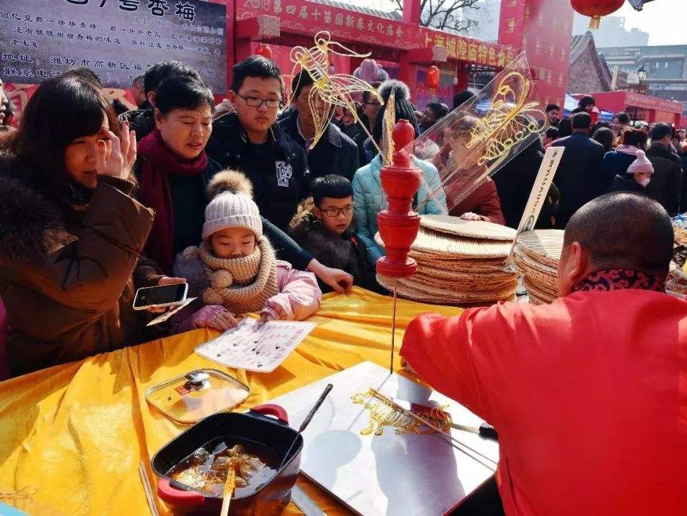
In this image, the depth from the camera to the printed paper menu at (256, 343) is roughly 5.3 ft.
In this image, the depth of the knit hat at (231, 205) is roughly 5.9 ft.
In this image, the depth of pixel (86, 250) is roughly 4.5 ft.
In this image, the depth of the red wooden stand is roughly 4.6 ft.
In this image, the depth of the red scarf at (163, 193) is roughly 6.0 ft.
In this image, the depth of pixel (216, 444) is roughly 3.7 ft.
